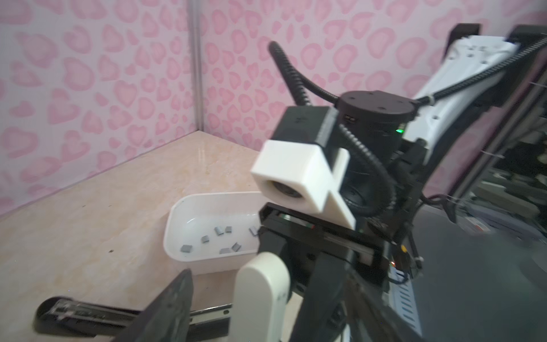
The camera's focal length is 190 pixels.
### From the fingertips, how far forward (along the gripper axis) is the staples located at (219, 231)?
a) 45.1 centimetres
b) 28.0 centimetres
b

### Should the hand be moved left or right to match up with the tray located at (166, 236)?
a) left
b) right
a

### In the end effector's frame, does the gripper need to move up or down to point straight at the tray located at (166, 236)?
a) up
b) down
b

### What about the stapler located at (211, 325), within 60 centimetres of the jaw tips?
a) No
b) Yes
b

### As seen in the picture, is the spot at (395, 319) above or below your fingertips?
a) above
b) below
b

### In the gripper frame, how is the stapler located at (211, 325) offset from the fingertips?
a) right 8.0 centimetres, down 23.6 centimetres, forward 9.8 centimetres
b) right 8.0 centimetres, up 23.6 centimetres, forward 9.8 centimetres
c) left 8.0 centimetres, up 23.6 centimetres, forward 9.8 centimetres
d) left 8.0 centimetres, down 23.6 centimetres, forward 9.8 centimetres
d

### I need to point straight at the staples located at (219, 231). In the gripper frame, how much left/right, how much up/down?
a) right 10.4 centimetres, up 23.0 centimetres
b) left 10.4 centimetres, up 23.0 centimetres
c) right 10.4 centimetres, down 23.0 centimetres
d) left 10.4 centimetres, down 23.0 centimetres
d

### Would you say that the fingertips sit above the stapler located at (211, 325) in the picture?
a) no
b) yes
b

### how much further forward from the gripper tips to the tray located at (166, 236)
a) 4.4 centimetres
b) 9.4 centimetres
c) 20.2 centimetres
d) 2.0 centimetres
c

